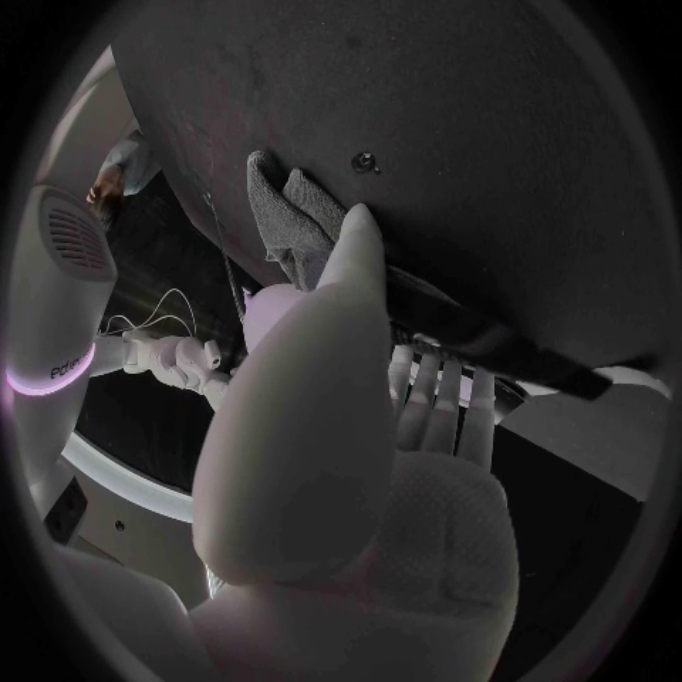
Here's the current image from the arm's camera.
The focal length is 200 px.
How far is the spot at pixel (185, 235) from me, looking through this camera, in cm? Approximately 91.5 cm.
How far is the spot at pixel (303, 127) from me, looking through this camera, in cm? Approximately 7.6 cm.
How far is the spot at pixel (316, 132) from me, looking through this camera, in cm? Approximately 7.6 cm.
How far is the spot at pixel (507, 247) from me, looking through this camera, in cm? Approximately 6.5 cm.
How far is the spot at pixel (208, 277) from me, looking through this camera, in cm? Approximately 105.6 cm.
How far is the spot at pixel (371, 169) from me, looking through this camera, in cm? Approximately 8.0 cm.
